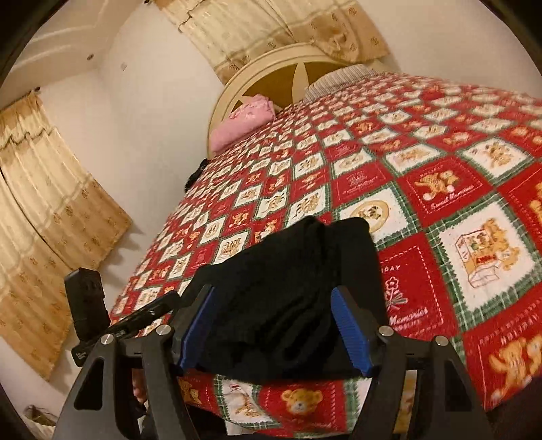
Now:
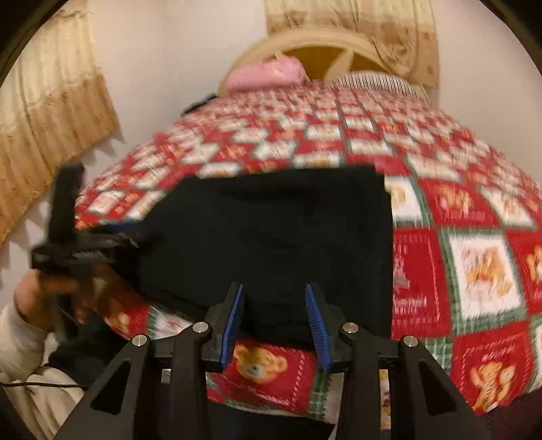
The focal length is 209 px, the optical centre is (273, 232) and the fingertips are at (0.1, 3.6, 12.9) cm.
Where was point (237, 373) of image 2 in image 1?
[288, 411]
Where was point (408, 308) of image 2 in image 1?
[411, 323]
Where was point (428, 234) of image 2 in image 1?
[416, 237]
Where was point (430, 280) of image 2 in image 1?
[427, 286]
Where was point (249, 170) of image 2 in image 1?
[255, 238]
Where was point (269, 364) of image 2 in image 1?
[309, 398]
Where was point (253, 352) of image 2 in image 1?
[296, 393]
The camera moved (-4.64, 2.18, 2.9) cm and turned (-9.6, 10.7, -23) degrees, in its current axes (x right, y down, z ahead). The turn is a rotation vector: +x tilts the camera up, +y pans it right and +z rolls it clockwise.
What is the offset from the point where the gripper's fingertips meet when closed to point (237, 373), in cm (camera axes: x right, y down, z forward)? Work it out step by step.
Same point in image 1: (288, 411)
Lens distortion: too large to triangulate
Depth by eye: about 12.8 cm
Right of the camera: about -2.6 cm
Down from the camera: about 10.4 cm
From the fingertips = (right, down, depth) - fingertips = (-2.6, 10.4, 12.8) - (0.1, 3.6, 12.9) = (-2.7, 6.8, -0.1) cm
Between the fingers? no
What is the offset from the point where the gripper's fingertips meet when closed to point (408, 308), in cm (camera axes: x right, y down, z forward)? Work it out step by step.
Same point in image 1: (411, 323)
Lens distortion: too large to triangulate
Depth by eye: about 11.6 cm
Right of the camera: about 9.4 cm
Down from the camera: about 5.3 cm
From the fingertips = (right, down, depth) - fingertips = (9.4, 5.3, 11.6) - (0.1, 3.6, 12.9) = (9.3, 1.7, -1.3) cm
Between the fingers? no
